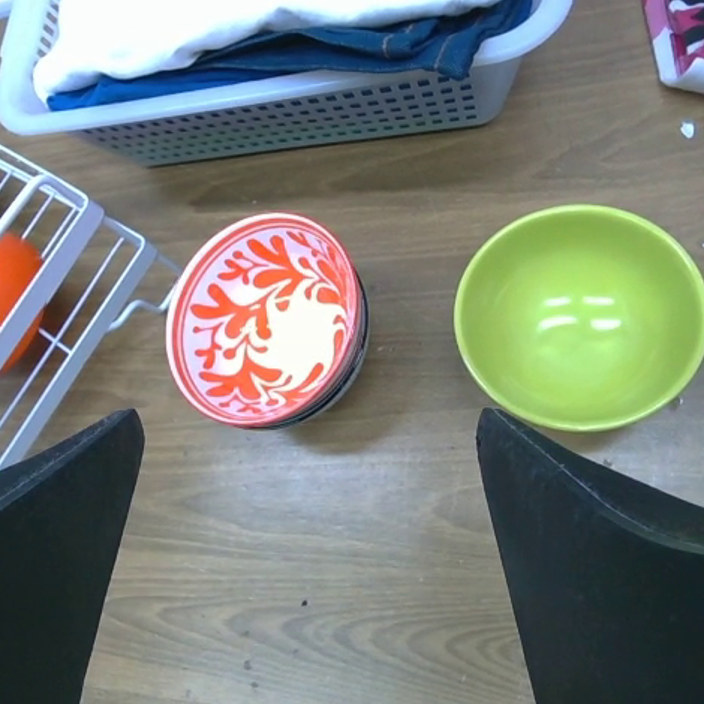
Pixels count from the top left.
> Are my fingertips within 40 centimetres of the patterned bowl at [268, 319]?
Yes.
> Are my fingertips within 30 centimetres of the lime-green bowl at [581, 316]?
Yes.
